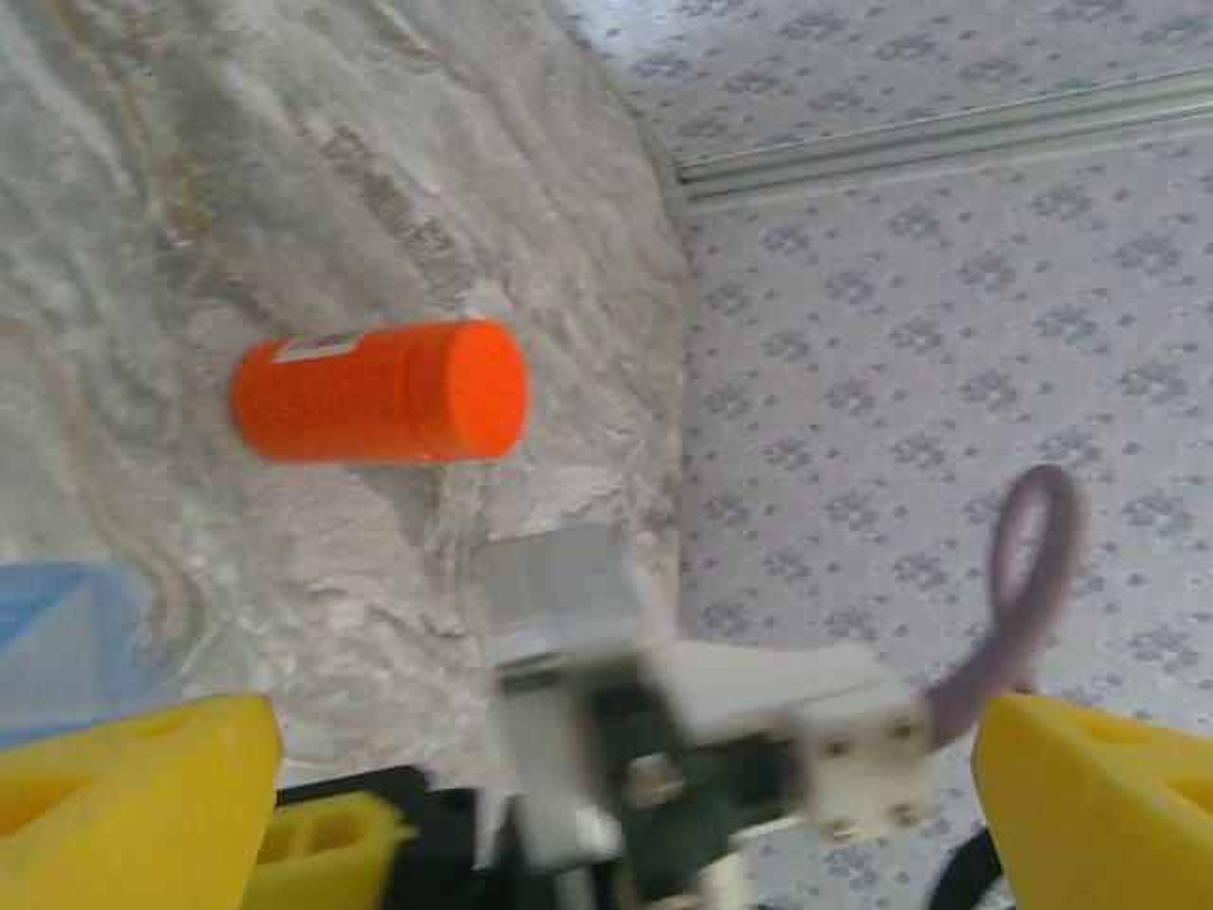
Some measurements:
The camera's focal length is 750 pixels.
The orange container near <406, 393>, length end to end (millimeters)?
That's around 119 millimeters.
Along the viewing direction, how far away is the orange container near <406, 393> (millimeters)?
About 256 millimeters.
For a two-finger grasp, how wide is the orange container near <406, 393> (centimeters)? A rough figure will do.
5 centimeters wide.
